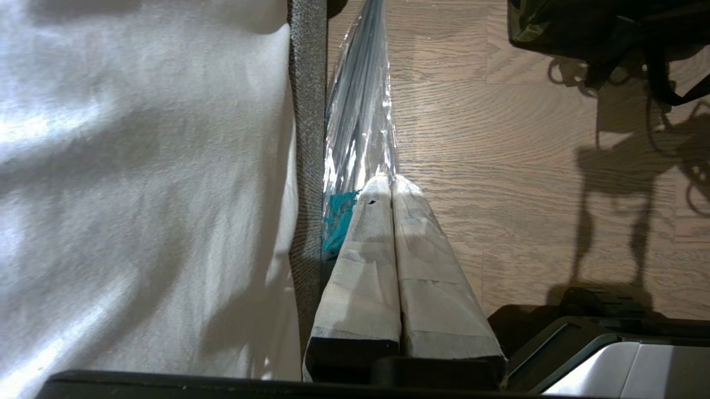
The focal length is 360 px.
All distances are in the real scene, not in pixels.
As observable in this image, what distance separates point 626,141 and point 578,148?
8.0 cm

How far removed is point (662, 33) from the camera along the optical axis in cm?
46.1

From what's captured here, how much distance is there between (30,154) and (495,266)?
615mm

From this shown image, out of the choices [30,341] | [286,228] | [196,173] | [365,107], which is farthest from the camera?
[365,107]

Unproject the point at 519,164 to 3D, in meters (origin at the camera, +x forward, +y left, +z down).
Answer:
(0.594, -0.274, -0.067)

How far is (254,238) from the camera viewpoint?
0.535 ft

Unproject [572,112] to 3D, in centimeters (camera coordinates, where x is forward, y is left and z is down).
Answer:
(59.0, -36.2, -15.3)

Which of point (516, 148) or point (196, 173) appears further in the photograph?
point (516, 148)

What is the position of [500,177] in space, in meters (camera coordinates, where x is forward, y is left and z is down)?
(0.596, -0.242, -0.047)

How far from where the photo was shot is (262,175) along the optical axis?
0.560 ft

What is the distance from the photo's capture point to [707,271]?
0.583 meters

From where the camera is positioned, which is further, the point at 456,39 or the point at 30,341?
the point at 456,39

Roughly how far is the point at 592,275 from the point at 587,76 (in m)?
0.330

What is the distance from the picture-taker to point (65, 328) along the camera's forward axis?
0.076 metres

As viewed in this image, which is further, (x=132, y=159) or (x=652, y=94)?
(x=652, y=94)

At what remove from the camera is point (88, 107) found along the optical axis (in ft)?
0.267

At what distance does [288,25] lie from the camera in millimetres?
271

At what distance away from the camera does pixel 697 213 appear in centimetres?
58.4

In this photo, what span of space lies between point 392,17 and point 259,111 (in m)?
0.520

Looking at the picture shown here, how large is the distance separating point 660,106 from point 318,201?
0.591 metres

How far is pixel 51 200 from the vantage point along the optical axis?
0.245 feet

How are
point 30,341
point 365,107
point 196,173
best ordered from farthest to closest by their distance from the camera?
point 365,107, point 196,173, point 30,341
